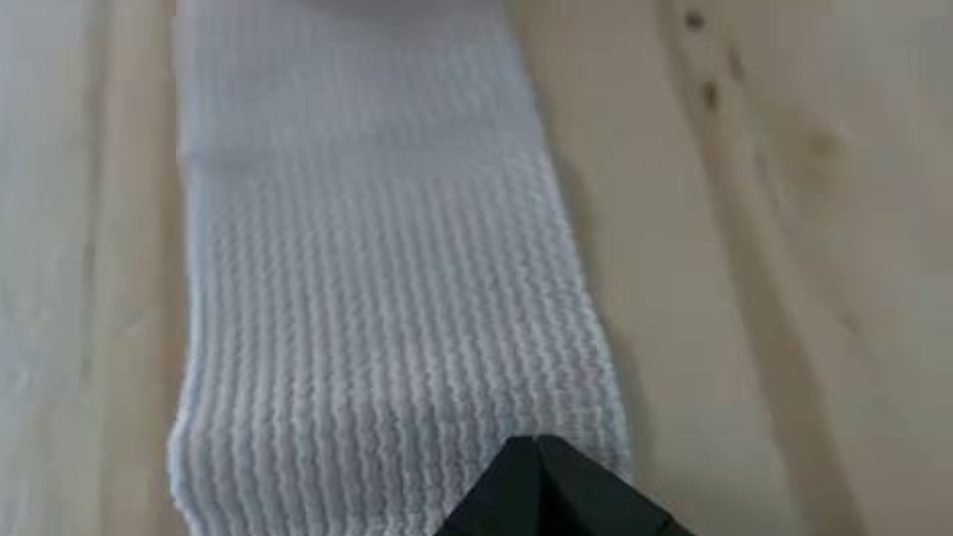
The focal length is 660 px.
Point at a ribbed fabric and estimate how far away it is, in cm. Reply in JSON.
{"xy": [397, 344], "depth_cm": 11.4}
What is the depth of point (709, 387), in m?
0.11
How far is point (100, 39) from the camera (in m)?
0.15
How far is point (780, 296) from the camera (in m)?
0.11
